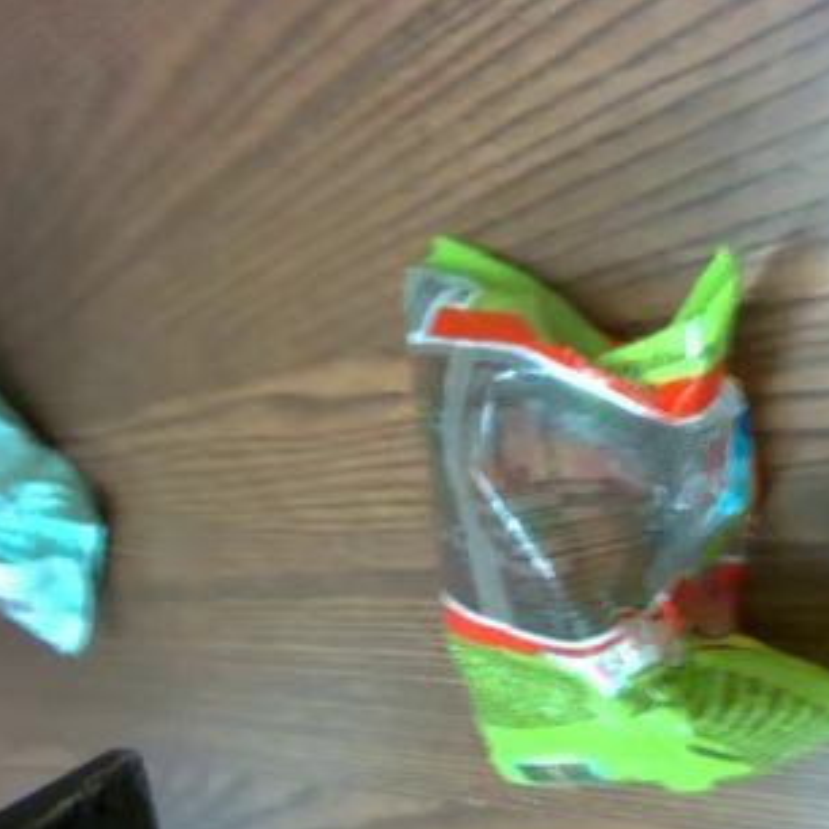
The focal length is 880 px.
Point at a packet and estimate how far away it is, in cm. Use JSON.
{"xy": [589, 440], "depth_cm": 17.8}
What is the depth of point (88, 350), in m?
0.363
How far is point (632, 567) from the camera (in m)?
0.183
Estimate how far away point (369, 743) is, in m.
0.336
